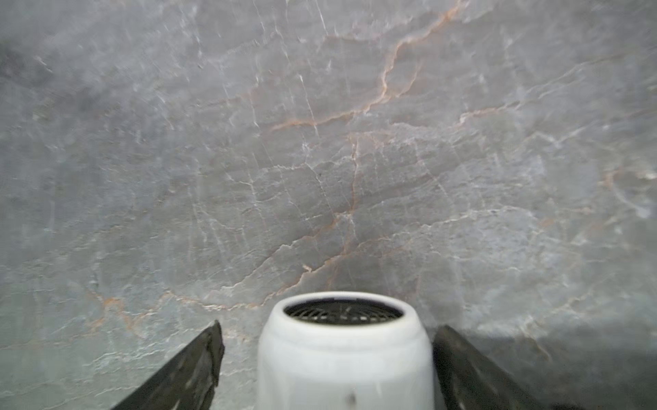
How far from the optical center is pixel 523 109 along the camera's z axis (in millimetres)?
136

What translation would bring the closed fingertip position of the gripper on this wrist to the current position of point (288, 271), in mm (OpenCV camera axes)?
(-25, -12, 53)

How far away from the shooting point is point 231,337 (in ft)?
0.492

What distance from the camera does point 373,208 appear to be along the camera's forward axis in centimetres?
14.4

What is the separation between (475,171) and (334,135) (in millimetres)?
89

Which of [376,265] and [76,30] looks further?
[76,30]

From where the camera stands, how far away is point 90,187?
0.597ft

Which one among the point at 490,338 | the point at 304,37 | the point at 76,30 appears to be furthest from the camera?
the point at 76,30

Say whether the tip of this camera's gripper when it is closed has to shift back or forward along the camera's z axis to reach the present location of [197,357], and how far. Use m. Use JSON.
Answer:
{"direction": "back", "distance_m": 0.019}

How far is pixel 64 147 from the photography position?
0.191 m

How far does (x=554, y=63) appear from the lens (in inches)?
5.33

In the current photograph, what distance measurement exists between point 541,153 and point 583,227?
43mm

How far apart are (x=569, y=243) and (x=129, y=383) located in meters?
0.288

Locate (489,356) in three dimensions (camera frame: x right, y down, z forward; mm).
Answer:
(89, 76, 125)

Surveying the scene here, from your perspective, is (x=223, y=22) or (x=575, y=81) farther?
(x=223, y=22)

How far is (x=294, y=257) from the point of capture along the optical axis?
0.149 meters

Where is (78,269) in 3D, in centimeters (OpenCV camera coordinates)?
(-19.0, 4.4, 17.5)

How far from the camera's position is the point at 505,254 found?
0.129 metres

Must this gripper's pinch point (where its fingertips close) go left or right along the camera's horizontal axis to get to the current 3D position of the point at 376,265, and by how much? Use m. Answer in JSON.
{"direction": "right", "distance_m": 0.031}

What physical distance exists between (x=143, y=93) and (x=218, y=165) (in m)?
0.092

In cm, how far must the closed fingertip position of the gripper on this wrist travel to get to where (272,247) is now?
7.2

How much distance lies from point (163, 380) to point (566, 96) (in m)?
0.224

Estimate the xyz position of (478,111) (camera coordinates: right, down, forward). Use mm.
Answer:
(93, -55, 140)

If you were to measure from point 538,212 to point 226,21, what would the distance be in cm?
24.5

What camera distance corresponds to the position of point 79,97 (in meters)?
0.194

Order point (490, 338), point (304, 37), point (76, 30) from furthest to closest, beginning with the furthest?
point (76, 30)
point (304, 37)
point (490, 338)
